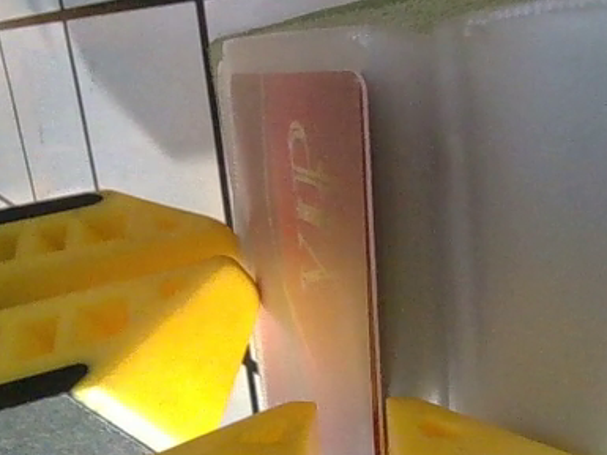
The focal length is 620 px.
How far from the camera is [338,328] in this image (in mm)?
103

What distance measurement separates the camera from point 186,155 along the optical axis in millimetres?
174

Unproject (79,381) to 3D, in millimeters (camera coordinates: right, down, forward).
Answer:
(-37, 26, 107)

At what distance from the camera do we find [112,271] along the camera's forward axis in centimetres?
13.6

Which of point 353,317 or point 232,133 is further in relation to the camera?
point 232,133

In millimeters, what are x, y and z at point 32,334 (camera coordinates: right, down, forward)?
(-50, 20, 119)

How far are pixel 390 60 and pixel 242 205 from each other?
62mm

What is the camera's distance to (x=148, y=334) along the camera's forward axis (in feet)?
0.37

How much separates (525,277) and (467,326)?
1.3 centimetres

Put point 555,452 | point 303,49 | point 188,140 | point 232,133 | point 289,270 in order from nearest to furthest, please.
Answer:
point 555,452, point 303,49, point 289,270, point 232,133, point 188,140

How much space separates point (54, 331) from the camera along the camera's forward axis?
0.12 m

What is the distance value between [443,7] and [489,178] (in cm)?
2.4

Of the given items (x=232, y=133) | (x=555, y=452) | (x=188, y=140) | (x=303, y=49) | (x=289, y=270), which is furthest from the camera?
(x=188, y=140)

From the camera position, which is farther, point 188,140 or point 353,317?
point 188,140

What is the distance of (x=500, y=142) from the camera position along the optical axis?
7.7 cm

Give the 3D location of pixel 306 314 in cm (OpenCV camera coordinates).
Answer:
(0.1, 1.5, 11.3)

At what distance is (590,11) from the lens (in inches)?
2.60

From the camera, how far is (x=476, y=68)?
0.07 m

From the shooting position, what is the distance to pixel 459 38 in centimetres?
7.5

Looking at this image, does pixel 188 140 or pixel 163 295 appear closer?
pixel 163 295

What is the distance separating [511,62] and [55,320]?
94 mm

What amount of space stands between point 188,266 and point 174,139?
2.41 inches

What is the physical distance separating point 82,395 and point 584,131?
8.7 centimetres
